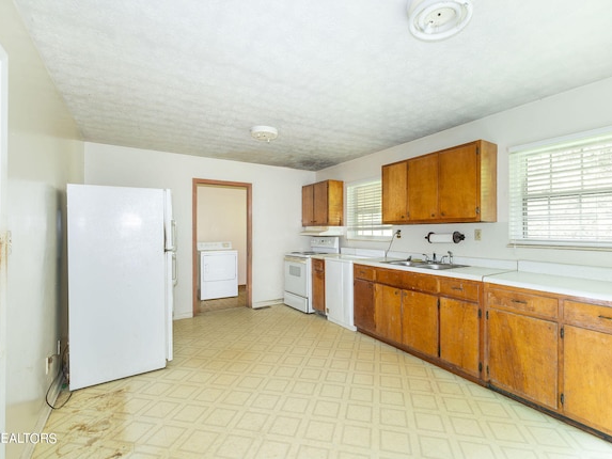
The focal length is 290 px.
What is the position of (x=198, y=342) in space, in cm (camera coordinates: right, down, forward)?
(-128, 134, 342)

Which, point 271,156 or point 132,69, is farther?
point 271,156

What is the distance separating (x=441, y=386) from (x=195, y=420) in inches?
76.8

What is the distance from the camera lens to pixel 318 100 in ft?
8.57

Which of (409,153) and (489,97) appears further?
(409,153)

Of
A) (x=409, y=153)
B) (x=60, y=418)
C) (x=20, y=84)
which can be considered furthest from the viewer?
(x=409, y=153)

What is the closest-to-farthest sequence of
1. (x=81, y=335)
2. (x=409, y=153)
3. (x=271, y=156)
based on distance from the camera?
(x=81, y=335), (x=409, y=153), (x=271, y=156)

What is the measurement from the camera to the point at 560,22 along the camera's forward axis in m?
1.65

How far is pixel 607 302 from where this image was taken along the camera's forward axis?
1.79m

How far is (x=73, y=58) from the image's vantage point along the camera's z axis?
1.94 m

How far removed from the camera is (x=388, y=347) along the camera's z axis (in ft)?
10.7

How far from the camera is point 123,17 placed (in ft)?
5.18

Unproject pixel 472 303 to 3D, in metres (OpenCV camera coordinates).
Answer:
(1.42, 0.63, 2.48)

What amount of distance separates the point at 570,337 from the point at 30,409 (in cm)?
342

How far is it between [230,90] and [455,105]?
6.67 ft

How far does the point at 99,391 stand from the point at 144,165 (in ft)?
9.51

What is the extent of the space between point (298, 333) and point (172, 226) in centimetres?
201

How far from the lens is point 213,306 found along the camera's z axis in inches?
196

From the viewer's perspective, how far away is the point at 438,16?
1.49 meters

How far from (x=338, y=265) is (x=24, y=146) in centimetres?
329

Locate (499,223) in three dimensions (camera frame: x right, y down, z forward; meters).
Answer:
(1.90, -0.06, 2.88)

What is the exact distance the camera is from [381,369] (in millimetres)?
2729
